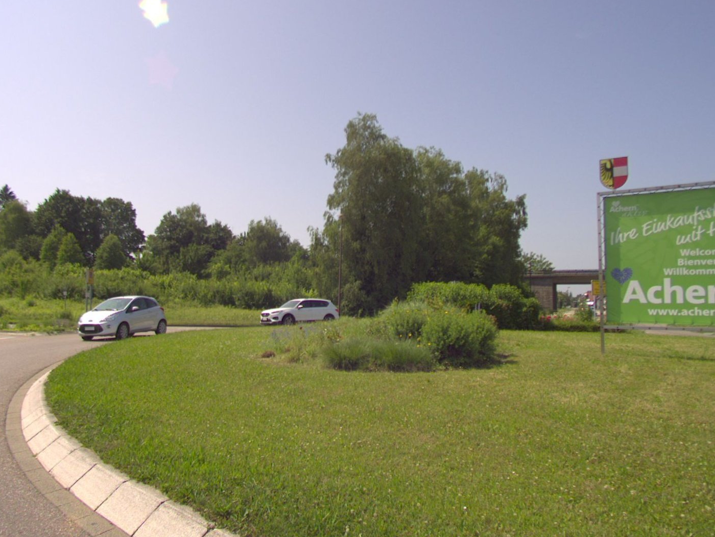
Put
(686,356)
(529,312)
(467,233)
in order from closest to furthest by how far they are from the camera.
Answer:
1. (686,356)
2. (529,312)
3. (467,233)

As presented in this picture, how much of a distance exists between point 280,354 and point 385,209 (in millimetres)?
38326

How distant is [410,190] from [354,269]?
8.74 metres

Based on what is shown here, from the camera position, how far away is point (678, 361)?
9.89m

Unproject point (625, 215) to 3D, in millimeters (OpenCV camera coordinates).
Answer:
(5285, -1011, 10847)

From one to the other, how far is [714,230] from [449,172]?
4544 cm

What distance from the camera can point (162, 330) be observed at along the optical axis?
60.9 feet

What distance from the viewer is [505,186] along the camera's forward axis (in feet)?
268

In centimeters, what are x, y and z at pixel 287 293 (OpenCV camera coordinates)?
(-683, 231, 4870)

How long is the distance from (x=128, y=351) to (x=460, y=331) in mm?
7230

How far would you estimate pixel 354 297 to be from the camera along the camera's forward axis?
1823 inches

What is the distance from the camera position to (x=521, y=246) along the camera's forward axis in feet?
251

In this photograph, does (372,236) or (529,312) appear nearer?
(529,312)

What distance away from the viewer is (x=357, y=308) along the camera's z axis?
46.8m

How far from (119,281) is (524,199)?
59811 millimetres

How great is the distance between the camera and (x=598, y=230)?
10966 millimetres

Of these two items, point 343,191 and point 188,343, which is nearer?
point 188,343

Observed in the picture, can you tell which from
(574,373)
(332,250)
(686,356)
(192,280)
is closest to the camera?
(574,373)

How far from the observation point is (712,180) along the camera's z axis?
33.4 feet

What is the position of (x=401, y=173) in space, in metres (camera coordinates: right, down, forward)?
(3.99, -8.65, 48.83)

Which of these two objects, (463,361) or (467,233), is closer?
(463,361)

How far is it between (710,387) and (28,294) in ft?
169

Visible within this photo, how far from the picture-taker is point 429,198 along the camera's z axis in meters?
56.5
